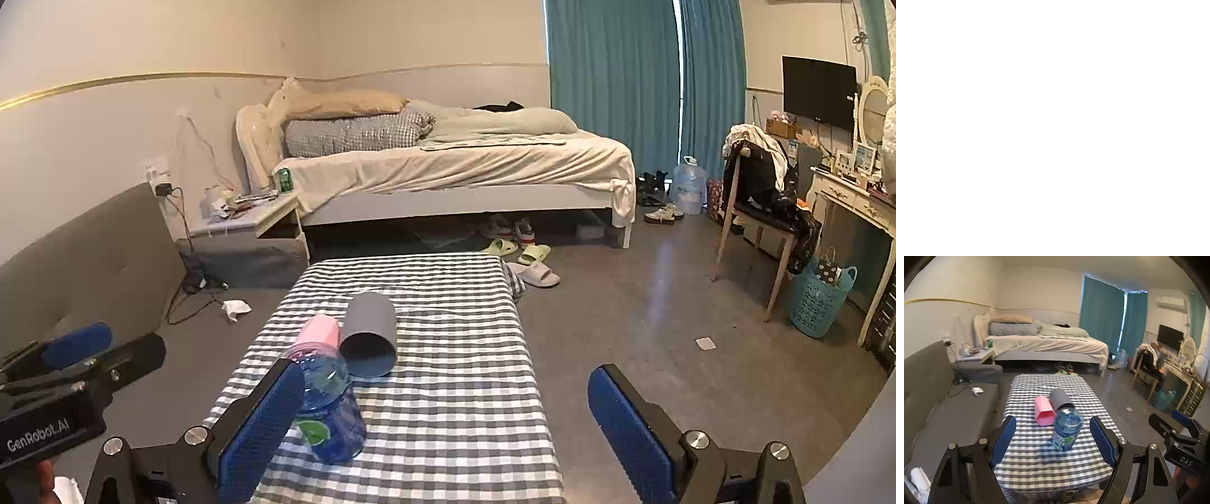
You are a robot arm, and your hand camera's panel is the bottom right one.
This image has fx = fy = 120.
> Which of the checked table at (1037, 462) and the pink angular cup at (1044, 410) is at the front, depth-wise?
the checked table
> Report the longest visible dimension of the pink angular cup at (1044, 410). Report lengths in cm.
approx. 10.1 centimetres
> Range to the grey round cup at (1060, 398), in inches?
approx. 15.6 inches
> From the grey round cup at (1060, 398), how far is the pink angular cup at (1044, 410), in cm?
approx. 7.8 centimetres
